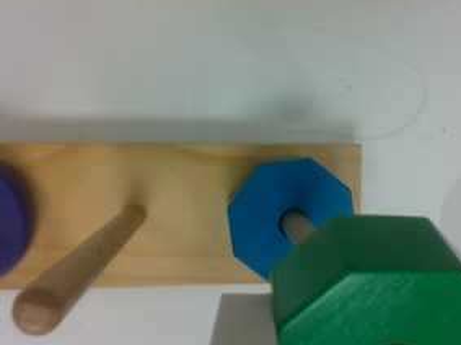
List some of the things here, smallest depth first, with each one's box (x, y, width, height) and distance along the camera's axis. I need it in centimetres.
1. blue octagonal block: [228, 158, 125, 124]; 27.4 cm
2. purple round block: [0, 163, 34, 114]; 27.6 cm
3. wooden peg board: [0, 145, 362, 145]; 29.7 cm

